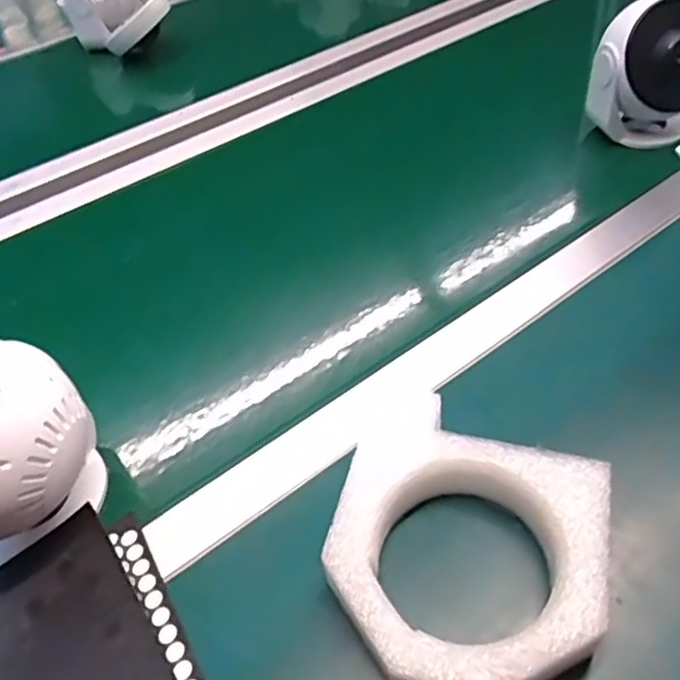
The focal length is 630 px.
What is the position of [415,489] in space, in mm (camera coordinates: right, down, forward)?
(46, 90, 380)

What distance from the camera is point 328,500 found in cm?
41.5

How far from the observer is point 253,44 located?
1399 mm

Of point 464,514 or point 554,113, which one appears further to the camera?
point 554,113

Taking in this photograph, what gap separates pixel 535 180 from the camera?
1006 millimetres

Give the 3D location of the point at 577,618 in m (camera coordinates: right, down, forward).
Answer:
(0.115, 0.135, 0.304)

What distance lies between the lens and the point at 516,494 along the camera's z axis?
36.6cm

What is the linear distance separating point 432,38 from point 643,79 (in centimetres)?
39.4

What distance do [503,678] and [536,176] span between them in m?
0.86

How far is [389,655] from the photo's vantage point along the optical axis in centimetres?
30.6

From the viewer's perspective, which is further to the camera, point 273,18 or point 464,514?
point 273,18

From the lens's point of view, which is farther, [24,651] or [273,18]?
[273,18]

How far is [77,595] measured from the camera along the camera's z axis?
1.217 feet

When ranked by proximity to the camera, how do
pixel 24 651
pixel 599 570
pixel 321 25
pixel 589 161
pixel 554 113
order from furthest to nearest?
pixel 321 25 > pixel 554 113 > pixel 589 161 > pixel 24 651 > pixel 599 570

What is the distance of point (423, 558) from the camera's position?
0.39 meters

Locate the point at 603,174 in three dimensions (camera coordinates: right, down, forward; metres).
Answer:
(0.315, -0.198, 0.738)

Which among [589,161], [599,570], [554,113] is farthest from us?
[554,113]

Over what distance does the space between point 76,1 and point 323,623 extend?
95.5cm

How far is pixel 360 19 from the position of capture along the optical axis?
1199mm

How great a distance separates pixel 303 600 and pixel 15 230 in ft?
1.69

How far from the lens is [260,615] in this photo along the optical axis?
1.205ft

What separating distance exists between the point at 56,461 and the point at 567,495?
0.940 feet

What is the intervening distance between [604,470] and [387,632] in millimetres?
150
